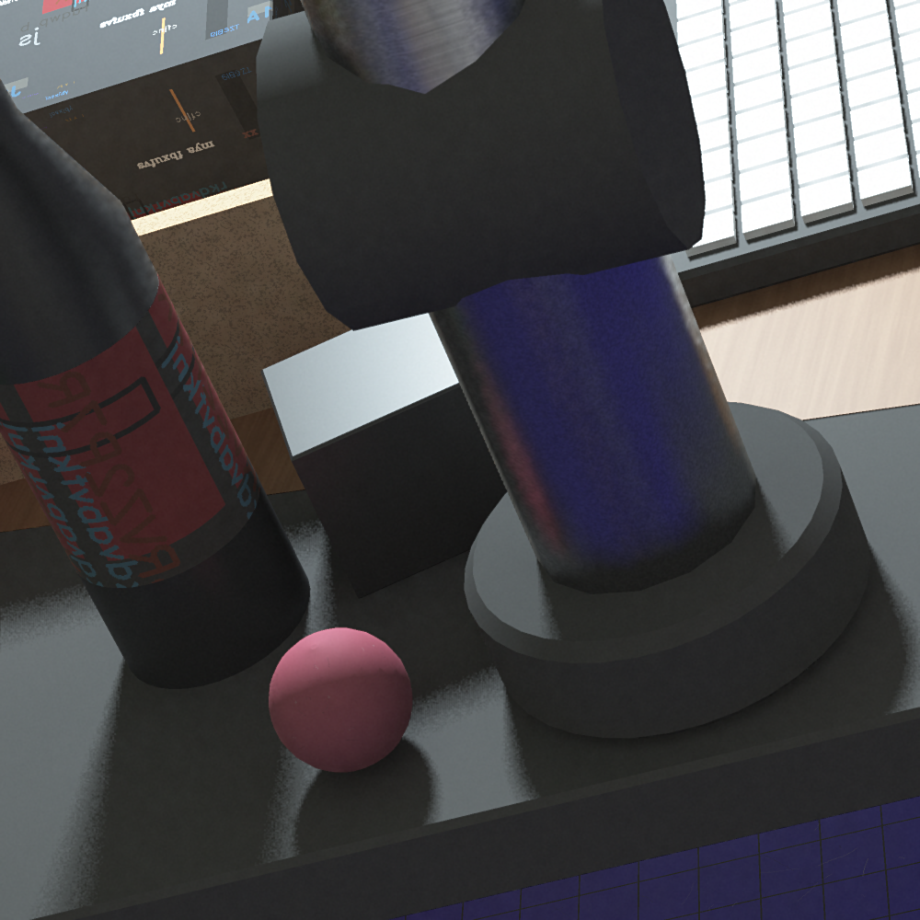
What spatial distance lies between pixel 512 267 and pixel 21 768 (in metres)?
0.255

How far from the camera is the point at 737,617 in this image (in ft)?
2.738

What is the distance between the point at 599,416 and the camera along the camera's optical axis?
2.694 feet

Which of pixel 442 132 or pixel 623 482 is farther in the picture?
pixel 623 482

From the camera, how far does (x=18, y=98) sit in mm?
1135

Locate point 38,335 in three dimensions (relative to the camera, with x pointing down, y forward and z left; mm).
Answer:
(-34, 879, 115)

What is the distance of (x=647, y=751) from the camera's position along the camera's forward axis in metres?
0.855

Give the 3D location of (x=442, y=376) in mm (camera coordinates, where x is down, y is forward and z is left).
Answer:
(-24, 932, 5)

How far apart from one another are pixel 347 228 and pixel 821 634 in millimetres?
174

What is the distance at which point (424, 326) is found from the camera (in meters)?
0.957

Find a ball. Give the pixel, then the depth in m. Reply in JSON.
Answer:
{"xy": [340, 700], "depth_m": 0.867}

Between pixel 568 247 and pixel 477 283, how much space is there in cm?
2.8

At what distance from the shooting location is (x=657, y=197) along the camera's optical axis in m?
0.772

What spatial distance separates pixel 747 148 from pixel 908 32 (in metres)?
0.073

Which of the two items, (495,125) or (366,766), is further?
(366,766)

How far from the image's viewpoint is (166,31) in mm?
1130

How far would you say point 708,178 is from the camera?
1042 millimetres

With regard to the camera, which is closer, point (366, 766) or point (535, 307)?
point (535, 307)
